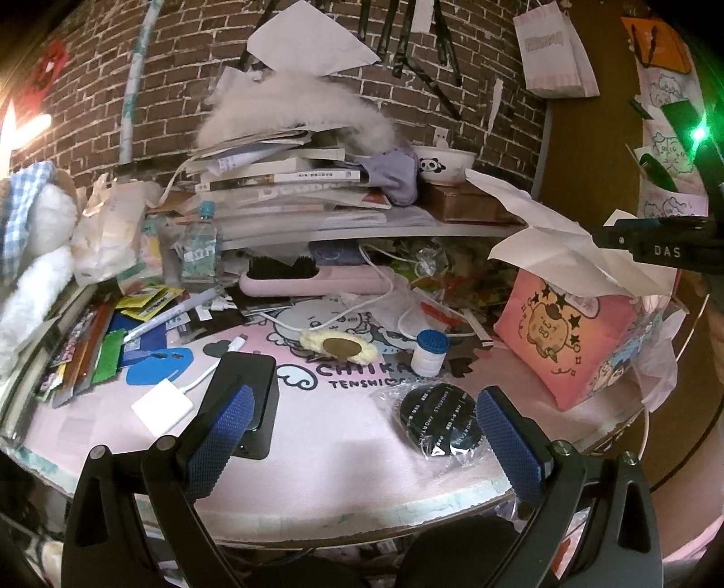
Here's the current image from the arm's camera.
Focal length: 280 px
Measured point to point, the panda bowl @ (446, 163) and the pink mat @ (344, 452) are 15.9 inches apart.
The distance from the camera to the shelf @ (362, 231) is 13.9 inches.
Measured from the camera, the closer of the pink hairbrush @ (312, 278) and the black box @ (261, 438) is the black box.
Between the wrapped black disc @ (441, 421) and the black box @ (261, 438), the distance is 4.8 inches.
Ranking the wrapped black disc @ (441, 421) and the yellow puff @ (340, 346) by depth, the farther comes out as the yellow puff.
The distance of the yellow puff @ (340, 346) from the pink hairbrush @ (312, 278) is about 4.7 inches.
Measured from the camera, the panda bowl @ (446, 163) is 14.6 inches away.
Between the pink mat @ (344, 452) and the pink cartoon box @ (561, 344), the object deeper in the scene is the pink cartoon box.
